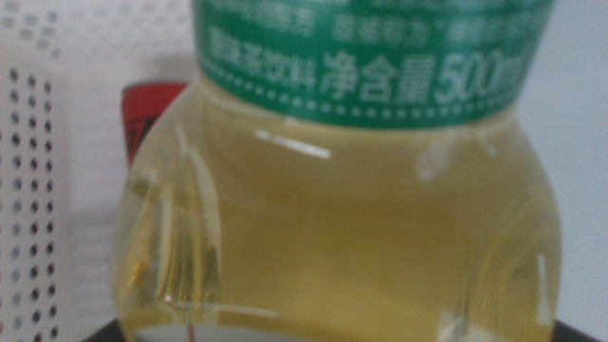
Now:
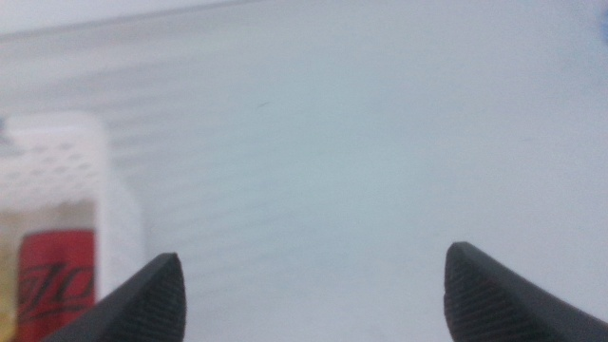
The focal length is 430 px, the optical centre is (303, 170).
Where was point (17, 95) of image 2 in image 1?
out of view
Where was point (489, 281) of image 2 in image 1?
on the gripper
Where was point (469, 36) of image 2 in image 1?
out of view
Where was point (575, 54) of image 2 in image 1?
out of view
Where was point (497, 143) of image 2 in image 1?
out of view
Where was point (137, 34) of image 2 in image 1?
out of view
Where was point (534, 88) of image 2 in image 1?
out of view
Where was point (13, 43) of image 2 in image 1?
out of view
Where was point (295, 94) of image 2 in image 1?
out of view
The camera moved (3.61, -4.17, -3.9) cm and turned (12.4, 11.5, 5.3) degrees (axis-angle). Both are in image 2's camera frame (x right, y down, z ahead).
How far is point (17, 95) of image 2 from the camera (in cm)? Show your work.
In image 1: out of view, so can't triangulate
Depth by eye ≈ 42.5 cm
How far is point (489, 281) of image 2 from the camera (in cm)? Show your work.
In image 1: it moves with the camera, so can't triangulate
Depth by eye ≈ 9.5 cm
